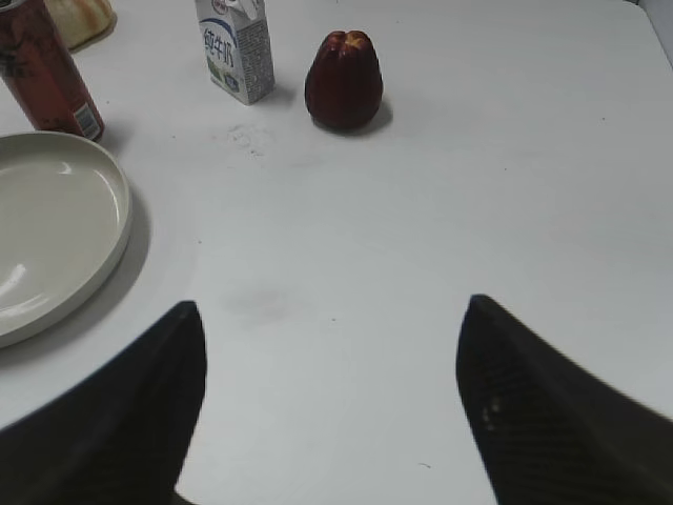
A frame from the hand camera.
**The surface at (439, 468) is how far from the camera? Round it.**
The depth is 11 in.

**Depth estimate for the surface at (409, 49), please. Round it.**
It's 20 in away.

**Checking: how far is the surface at (314, 256) from my camera right now? Round it.**
I'd say 14 in.

**I want to know how far the surface at (72, 358) is from the camera. Round it.**
I'd say 13 in.

**Estimate depth: the surface at (16, 57). Round it.**
Its depth is about 15 in.

**Depth of the surface at (38, 168) from the viewer? Round it.**
16 in or so.

